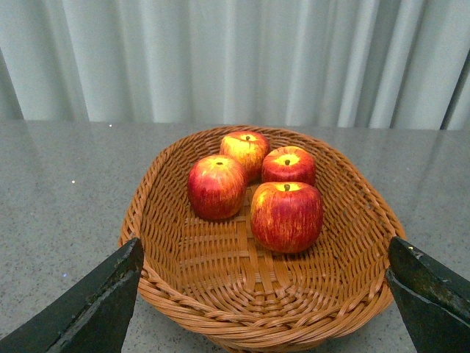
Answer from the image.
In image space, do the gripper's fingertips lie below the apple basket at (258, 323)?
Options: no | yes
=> no
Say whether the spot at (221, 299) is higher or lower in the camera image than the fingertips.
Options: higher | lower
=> lower
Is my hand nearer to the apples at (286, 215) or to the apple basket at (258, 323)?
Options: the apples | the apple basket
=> the apple basket
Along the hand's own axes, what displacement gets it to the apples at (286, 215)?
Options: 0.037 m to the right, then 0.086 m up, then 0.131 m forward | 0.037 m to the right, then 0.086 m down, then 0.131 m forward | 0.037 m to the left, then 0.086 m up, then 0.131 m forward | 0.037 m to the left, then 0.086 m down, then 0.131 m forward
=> 0.037 m to the right, then 0.086 m down, then 0.131 m forward
